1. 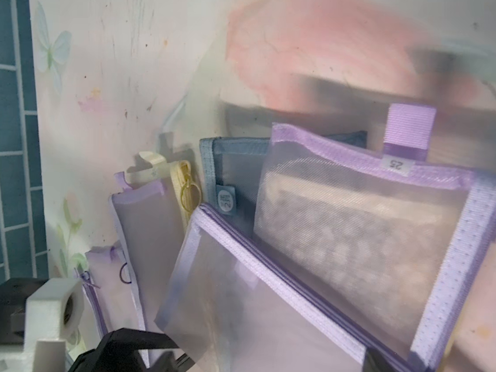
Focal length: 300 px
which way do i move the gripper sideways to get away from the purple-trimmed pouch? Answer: left
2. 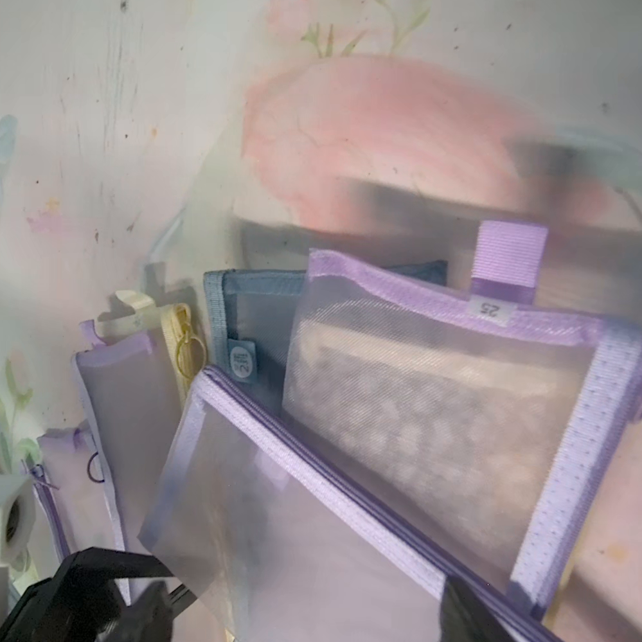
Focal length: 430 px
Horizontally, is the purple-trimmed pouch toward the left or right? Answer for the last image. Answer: right
